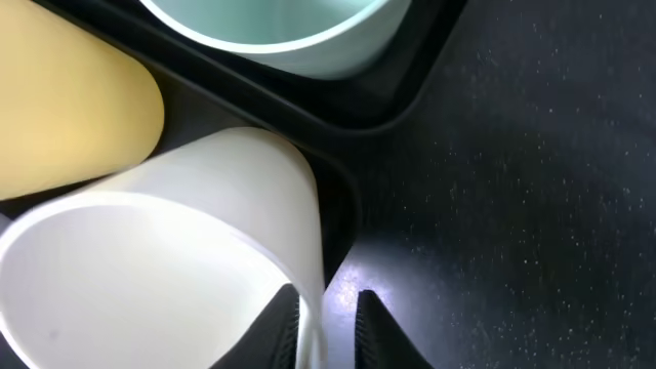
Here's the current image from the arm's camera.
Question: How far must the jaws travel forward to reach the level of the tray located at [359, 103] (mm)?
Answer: 81 millimeters

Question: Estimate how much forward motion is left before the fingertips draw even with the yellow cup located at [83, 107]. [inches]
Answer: 1.8 inches

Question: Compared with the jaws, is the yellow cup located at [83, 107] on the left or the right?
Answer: left

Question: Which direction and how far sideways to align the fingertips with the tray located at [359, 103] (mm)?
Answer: 13 millimeters right

